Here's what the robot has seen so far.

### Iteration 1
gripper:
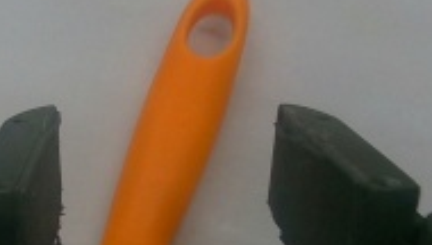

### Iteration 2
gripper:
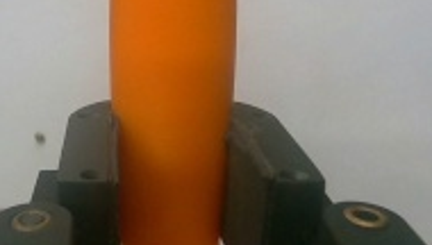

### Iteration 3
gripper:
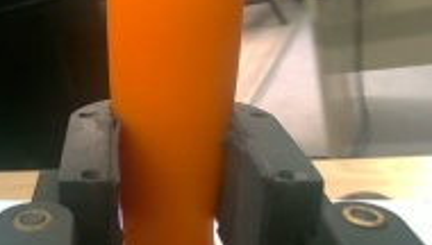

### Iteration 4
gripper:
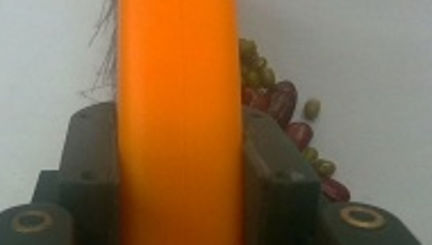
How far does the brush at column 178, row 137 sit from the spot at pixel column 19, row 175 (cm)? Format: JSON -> {"answer_cm": 9.4}
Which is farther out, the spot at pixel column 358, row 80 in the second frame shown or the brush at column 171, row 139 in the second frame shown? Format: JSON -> {"answer": "spot at pixel column 358, row 80 in the second frame shown"}
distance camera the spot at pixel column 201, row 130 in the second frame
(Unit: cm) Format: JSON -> {"answer_cm": 8.7}
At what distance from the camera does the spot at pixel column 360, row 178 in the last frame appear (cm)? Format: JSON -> {"answer_cm": 13.6}
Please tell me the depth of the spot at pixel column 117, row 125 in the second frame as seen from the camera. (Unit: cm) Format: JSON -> {"answer_cm": 8.7}
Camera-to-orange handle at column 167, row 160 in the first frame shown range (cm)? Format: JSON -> {"answer_cm": 14.4}
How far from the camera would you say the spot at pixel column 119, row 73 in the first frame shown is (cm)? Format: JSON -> {"answer_cm": 17.1}
